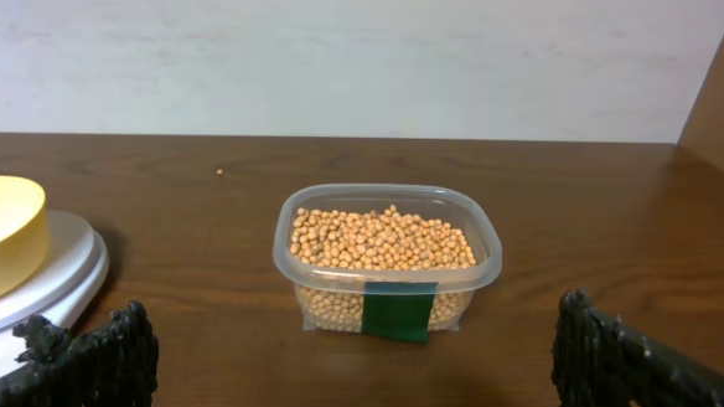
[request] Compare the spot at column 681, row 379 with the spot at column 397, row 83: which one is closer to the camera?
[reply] The spot at column 681, row 379
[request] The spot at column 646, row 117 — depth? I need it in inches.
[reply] 25 inches
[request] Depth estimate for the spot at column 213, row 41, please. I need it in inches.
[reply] 21 inches
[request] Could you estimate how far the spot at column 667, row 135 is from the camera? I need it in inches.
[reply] 26 inches
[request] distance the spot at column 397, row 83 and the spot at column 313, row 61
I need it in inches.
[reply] 5 inches
